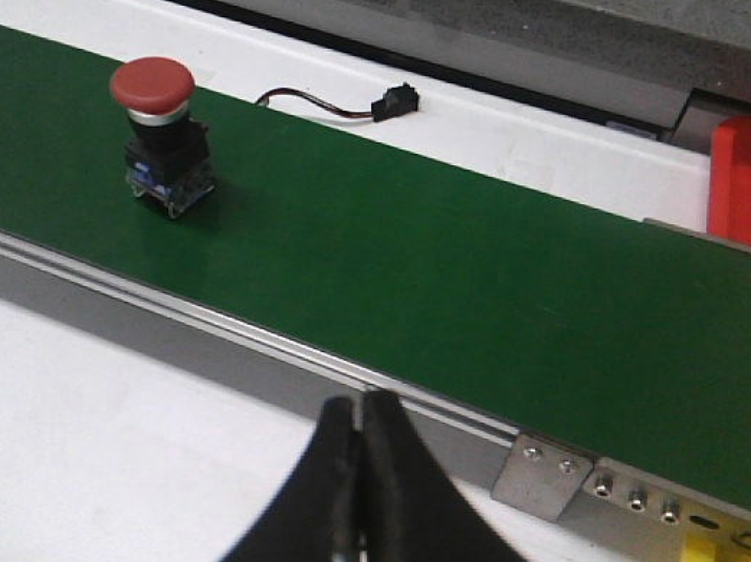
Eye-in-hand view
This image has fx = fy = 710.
Question: which direction in depth does the black connector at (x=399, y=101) travel to get to the red button: farther from the camera or closer to it?
Answer: closer

Question: Would a person carrying the red button over to the black connector have to move it toward the right or the left side of the photo?
Answer: right

Question: Can you confirm whether the red button is narrower than 6 cm?
Answer: yes

